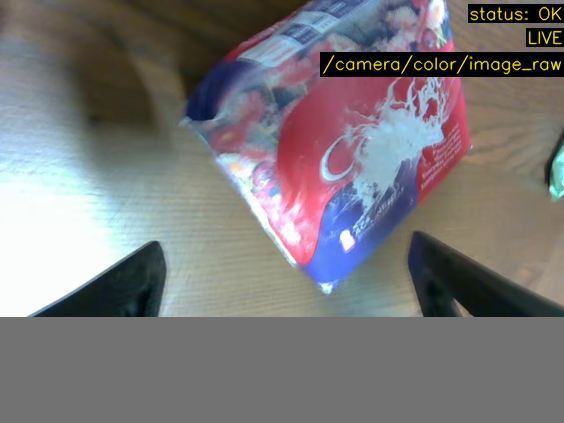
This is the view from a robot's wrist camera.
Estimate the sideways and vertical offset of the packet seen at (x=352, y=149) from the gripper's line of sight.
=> Right 3.0 cm, then up 2.5 cm
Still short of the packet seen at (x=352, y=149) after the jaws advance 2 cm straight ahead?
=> Yes
